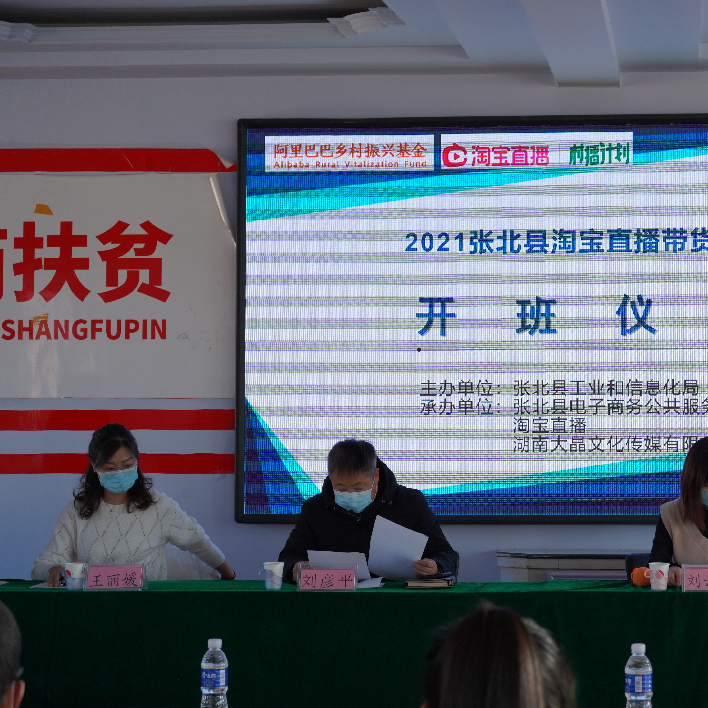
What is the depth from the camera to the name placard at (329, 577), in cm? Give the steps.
Edge pixels: (295, 577), (356, 578)
Real size parallel to the image plane: about 20.5 cm
Size in the image = sqrt((356 - 295)^2 + (578 - 577)^2) = 61 px
Focal length: about 1920 px
Depth = focal length * real size / size in the image = 1920 * 20.5 / 61 = 645.2 cm
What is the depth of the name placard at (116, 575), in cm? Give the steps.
Edge pixels: (87, 577), (146, 577)
Real size parallel to the image plane: about 19.9 cm
Size in the image = 146 - 87 = 59 px
Depth = focal length * real size / size in the image = 1920 * 19.9 / 59 = 647.6 cm
